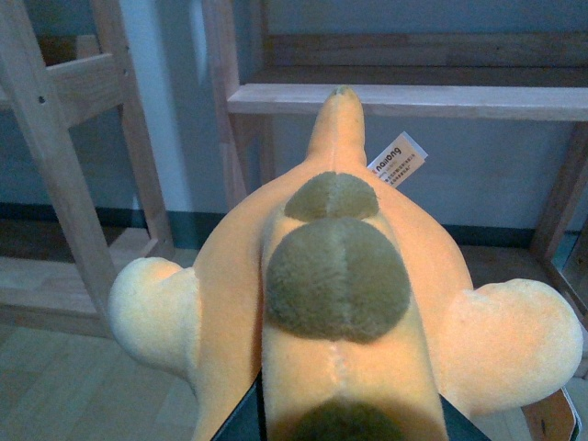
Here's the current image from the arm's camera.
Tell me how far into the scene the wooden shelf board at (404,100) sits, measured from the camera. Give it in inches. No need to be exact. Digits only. 18
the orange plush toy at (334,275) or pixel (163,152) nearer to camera orange plush toy at (334,275)
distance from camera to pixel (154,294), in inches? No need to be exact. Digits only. 5
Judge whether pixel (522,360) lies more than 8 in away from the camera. No.
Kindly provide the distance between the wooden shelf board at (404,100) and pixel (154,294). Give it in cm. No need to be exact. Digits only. 43
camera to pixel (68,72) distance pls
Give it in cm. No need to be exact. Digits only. 55
